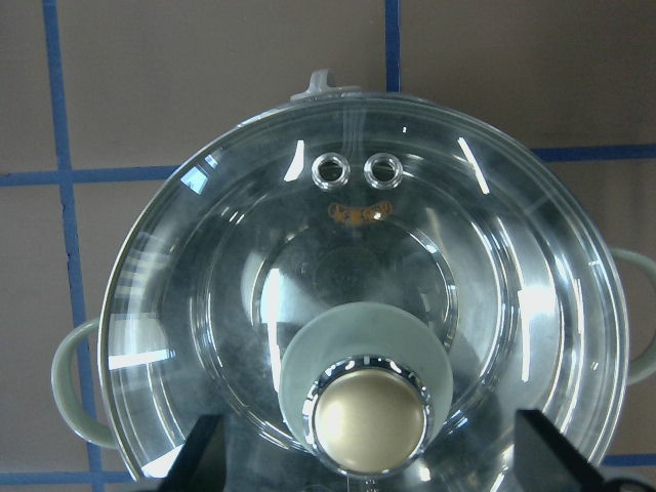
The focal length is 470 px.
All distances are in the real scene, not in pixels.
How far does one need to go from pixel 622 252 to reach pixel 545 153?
128 mm

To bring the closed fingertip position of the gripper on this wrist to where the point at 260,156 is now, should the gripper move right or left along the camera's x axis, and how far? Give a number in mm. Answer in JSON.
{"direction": "left", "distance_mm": 45}

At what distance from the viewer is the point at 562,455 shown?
11.6cm

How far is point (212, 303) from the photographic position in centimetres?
25.3

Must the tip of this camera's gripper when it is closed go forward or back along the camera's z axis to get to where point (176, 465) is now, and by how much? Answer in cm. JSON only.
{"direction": "back", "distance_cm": 4.5}

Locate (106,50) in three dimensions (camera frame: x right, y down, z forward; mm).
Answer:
(-160, -135, 332)

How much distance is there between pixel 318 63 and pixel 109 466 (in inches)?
13.75

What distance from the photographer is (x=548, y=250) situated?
0.722ft

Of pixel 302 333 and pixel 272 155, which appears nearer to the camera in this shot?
pixel 302 333

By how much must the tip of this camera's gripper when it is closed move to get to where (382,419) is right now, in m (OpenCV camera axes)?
(0.006, 0.000, 0.002)

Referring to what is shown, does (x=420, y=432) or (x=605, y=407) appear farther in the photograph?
(x=605, y=407)

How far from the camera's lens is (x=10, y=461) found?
37.5 cm

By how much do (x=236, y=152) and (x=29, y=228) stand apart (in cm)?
22.8

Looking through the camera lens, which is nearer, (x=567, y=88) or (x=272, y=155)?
(x=272, y=155)

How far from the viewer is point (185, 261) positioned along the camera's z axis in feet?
0.767

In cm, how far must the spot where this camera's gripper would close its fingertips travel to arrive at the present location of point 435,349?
4.1

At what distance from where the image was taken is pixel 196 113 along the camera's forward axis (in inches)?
13.25

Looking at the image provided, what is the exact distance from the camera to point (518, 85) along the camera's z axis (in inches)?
13.05

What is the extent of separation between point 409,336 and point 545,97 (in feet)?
0.785

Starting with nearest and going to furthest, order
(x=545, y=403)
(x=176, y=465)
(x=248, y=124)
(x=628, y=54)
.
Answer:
(x=176, y=465) < (x=248, y=124) < (x=545, y=403) < (x=628, y=54)

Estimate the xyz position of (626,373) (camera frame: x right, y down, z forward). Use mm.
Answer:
(131, 59, 212)

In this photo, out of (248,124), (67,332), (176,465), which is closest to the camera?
(176,465)

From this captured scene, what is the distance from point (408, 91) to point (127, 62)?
0.199m

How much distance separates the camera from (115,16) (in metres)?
0.329

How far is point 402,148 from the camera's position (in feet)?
0.720

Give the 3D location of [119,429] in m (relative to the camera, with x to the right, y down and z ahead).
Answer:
(-0.099, 0.087, 0.219)

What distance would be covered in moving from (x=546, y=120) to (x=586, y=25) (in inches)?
2.72
